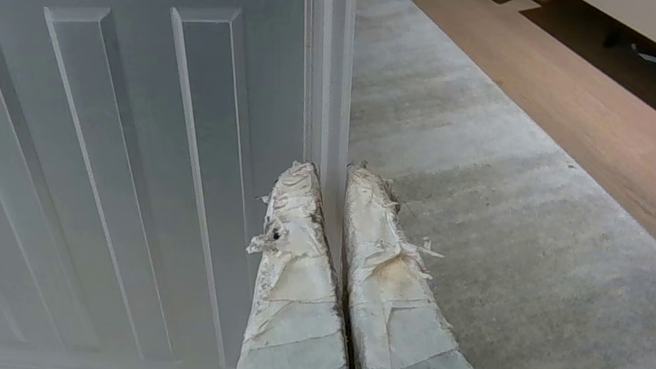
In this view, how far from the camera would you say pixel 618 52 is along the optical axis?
1.420m

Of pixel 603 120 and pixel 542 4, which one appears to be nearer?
pixel 603 120

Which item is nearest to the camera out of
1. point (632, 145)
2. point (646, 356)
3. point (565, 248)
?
point (646, 356)

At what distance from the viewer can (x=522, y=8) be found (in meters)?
1.645

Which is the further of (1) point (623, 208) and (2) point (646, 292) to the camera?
(1) point (623, 208)

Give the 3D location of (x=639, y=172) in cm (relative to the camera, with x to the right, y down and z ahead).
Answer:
(70.0, -2.5, 106.1)

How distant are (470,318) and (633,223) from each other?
1.411 feet

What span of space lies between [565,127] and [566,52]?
0.384 m

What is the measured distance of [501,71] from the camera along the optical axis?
4.484ft

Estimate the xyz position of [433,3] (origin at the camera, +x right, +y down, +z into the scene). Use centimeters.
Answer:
(38.2, -66.3, 170.0)

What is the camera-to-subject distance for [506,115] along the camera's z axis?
1.211m

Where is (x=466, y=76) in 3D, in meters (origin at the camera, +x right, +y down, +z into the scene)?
(0.399, -0.313, 1.351)

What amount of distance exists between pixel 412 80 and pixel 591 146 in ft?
1.611

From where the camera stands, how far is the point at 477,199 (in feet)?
3.284

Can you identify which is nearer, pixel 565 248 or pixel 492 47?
pixel 565 248

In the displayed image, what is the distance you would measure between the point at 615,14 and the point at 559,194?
0.671 meters

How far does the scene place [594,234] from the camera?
932 millimetres

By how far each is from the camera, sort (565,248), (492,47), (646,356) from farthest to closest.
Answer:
1. (492,47)
2. (565,248)
3. (646,356)

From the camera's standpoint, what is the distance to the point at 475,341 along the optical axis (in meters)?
0.768

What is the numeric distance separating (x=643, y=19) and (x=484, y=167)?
64.0 centimetres

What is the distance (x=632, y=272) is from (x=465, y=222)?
0.307 metres

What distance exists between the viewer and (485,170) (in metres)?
1.066

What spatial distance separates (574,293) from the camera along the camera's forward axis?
32.87 inches
